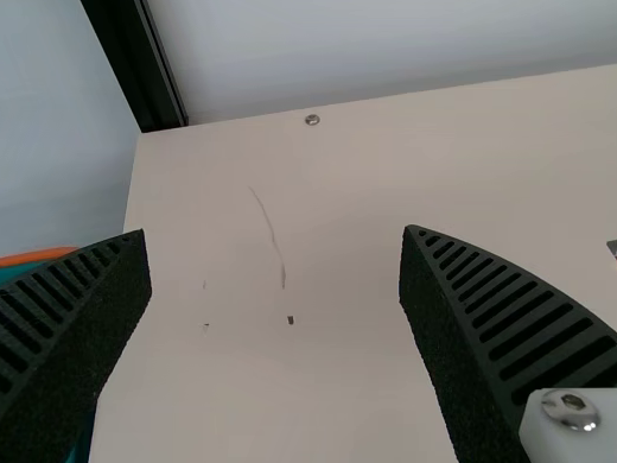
Which is the more faraway one, pixel (345, 176) or pixel (425, 83)?
Answer: pixel (425, 83)
is pixel (606, 27) nearer to camera compared to pixel (468, 376)
Answer: no
please estimate depth for pixel (544, 24)
[m]
Answer: approx. 0.470 m
